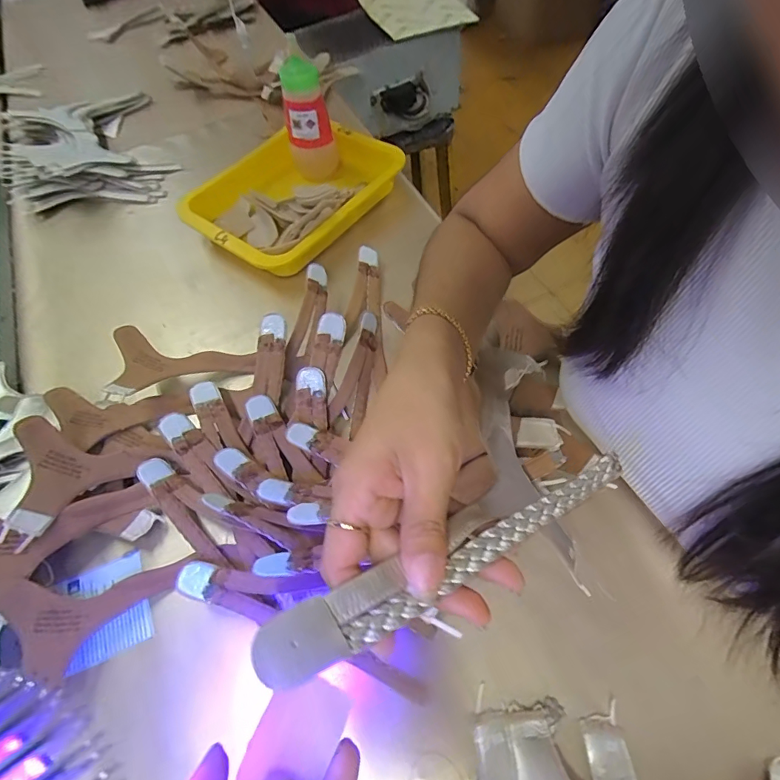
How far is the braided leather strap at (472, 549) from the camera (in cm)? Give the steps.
Edge pixels: (252, 668), (619, 467)
Real size ≈ 19.7 cm
Size in pixels = √((619 − 252)² + (668 − 467)²) = 418 px
Focal length ≈ 450 px
Distance from the camera = focal length × real size / size in pixels = 450 × 19.7 / 418 = 21.2 cm
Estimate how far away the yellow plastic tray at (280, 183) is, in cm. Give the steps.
Edge pixels: (176, 208), (404, 155)
Real size ≈ 30.6 cm
Size in pixels = √((404 − 176)² + (208 − 155)²) = 234 px
Distance from the camera = focal length × real size / size in pixels = 450 × 30.6 / 234 = 58.8 cm
